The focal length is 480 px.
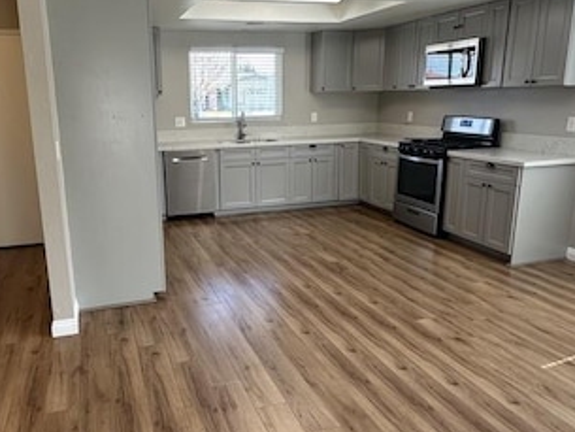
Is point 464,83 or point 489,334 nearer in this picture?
point 489,334

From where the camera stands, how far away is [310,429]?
2.25 metres

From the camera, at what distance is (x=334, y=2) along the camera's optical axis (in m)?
6.06

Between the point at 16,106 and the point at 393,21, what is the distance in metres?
4.39

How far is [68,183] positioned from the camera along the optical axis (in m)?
3.08

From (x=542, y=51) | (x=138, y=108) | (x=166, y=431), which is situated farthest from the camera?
(x=542, y=51)

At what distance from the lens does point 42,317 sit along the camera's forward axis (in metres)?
3.21

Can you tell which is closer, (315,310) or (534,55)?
(315,310)

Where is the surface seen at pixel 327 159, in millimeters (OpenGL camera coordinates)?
(455, 749, -6488)

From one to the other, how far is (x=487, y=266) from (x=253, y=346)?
8.16 feet

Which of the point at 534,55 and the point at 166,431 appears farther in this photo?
the point at 534,55

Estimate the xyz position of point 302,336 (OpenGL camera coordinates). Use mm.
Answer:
(65, -773, -3117)

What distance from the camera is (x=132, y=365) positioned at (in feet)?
8.86

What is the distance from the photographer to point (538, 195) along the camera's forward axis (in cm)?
445

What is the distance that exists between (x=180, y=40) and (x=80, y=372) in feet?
15.3

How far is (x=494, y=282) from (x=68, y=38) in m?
3.67

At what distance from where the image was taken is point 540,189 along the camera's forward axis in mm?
4452

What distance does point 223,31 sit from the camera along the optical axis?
6.19 meters

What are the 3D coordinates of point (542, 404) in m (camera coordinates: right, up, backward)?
(1.21, -0.92, -2.53)

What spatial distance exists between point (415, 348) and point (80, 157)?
8.09ft

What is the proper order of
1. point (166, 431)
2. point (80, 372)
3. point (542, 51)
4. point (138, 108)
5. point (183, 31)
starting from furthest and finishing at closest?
point (183, 31), point (542, 51), point (138, 108), point (80, 372), point (166, 431)

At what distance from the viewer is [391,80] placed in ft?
20.9

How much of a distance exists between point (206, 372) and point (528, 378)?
1.74 metres
